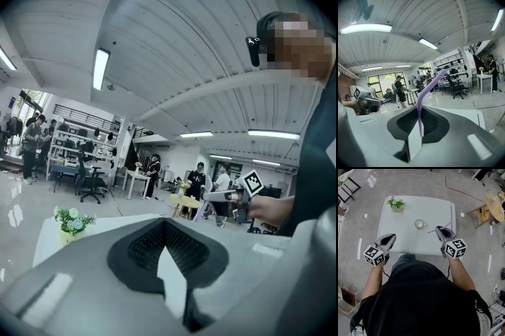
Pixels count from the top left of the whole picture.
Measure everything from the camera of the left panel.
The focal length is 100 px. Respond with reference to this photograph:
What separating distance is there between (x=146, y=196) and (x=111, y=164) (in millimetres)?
1510

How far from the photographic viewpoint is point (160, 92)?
2.009 m

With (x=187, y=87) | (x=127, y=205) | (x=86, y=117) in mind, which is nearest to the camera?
(x=187, y=87)

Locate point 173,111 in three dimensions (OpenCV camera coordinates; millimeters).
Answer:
(177, -1688, 2724)

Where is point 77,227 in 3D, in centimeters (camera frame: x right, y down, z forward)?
(-29.8, 20.1, 22.6)

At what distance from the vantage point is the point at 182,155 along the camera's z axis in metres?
4.975

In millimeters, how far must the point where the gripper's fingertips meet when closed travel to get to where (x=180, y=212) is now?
1987

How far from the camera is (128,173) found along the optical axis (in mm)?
2925

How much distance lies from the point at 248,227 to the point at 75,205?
15.880ft

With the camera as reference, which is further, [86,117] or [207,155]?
[86,117]

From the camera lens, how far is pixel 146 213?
2231 mm

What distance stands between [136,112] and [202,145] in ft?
10.665

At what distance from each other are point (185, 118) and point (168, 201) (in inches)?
114.96

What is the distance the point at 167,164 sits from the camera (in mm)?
5272

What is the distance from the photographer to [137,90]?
80.15 inches

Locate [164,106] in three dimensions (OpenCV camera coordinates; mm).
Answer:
(-98, -1588, 2332)

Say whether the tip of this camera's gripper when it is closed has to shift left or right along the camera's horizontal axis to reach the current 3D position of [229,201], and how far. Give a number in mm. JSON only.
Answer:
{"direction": "right", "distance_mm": 183}

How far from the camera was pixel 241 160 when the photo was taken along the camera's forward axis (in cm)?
446.5

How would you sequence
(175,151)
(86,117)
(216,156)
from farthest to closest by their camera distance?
(86,117), (175,151), (216,156)

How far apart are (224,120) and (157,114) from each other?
6.831ft

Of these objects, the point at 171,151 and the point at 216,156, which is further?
the point at 171,151

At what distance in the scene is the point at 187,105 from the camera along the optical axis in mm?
2312

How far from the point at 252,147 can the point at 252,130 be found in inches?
79.95

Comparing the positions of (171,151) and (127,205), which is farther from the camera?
(171,151)

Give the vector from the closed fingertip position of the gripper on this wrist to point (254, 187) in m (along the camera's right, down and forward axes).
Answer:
(0.261, 0.003, 0.139)

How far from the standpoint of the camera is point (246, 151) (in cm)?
390.6

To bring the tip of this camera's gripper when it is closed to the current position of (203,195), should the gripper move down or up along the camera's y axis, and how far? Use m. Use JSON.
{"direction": "down", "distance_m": 0.031}
